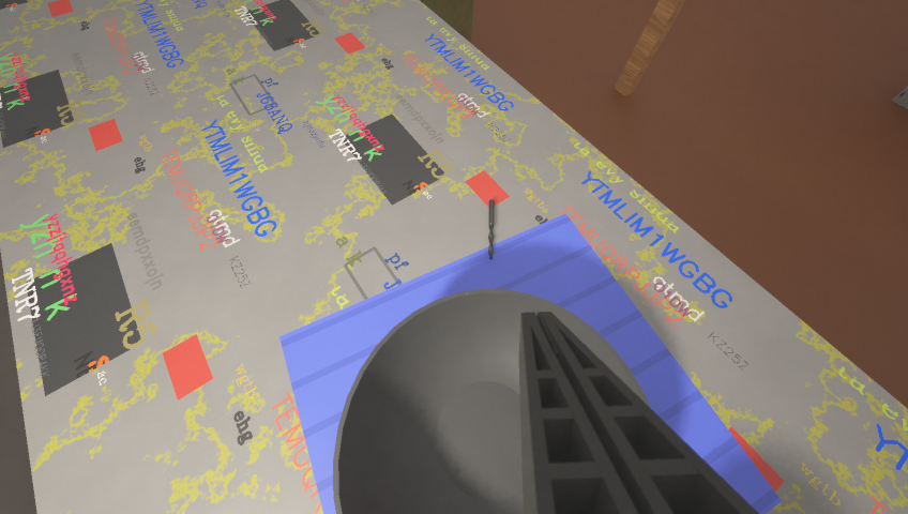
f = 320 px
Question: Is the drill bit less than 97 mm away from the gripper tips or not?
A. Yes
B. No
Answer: B.

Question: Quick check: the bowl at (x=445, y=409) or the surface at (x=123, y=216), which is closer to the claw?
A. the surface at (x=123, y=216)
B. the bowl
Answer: B.

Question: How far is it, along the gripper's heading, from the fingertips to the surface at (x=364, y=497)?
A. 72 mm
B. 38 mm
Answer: B.

